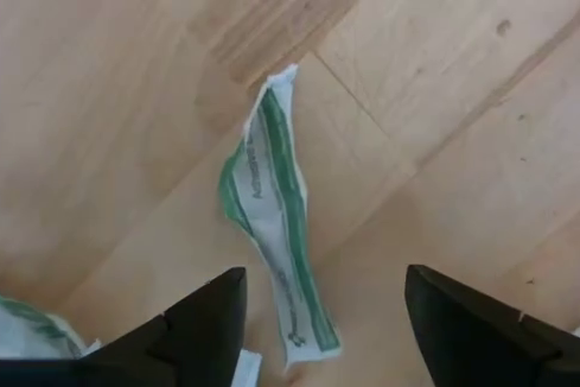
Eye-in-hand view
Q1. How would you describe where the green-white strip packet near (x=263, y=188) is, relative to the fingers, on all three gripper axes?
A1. Left: 17 millimeters, up: 25 millimeters, forward: 7 millimeters.

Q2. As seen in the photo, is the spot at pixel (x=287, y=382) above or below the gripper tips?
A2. Below.

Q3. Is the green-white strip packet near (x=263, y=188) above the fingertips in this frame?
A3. Yes.

